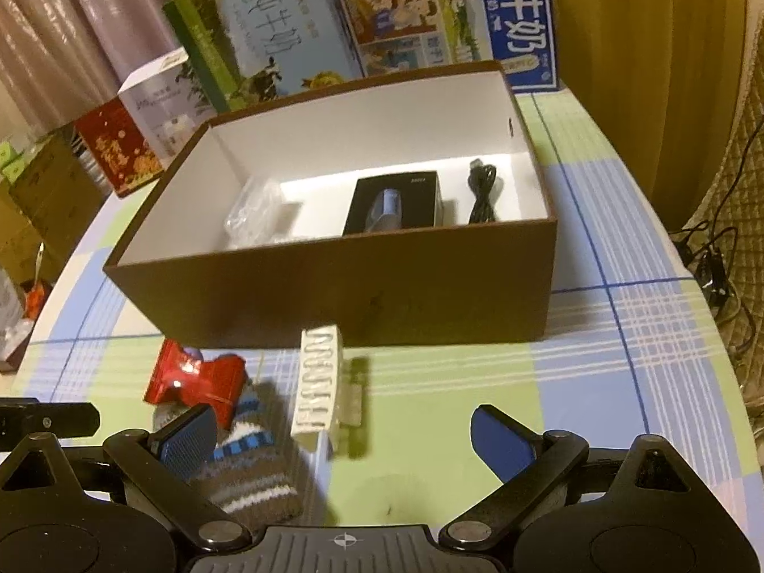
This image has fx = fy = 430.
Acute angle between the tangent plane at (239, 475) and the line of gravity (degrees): 74°
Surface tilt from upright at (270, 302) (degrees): 0°
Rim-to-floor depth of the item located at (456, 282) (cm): 12 cm
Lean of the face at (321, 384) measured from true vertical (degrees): 86°
